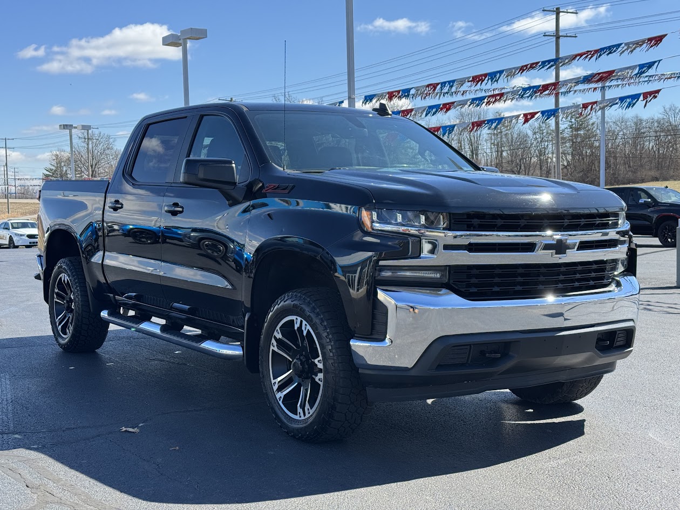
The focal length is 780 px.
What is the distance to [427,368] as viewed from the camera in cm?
385

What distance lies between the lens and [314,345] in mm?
4363

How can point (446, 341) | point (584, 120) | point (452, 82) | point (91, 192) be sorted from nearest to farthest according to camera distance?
point (446, 341), point (91, 192), point (452, 82), point (584, 120)

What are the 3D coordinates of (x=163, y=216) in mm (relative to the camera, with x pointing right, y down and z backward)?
(-1280, -281, -5648)

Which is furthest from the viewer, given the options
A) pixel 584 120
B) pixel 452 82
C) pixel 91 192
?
pixel 584 120

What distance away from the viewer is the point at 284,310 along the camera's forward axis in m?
4.47

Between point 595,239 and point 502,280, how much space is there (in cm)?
70

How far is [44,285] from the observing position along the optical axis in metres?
7.75

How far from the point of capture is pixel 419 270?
3854 mm

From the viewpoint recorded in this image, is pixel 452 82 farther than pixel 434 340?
Yes

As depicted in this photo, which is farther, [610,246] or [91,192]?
[91,192]

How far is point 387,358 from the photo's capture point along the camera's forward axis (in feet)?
12.8

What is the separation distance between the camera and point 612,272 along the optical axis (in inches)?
178

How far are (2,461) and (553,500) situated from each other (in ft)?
9.36

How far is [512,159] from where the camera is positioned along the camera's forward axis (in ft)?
210

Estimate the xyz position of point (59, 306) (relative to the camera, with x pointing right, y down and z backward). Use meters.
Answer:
(-2.68, 0.49, -7.44)

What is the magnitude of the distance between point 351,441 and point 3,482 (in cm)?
185

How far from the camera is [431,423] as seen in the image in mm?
4879

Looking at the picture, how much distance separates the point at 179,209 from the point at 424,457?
2.45m

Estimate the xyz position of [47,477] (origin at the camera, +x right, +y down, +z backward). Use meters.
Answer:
(-1.47, 1.12, -3.92)

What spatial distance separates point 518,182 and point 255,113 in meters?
1.93

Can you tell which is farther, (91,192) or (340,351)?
(91,192)

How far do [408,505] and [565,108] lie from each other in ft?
67.0
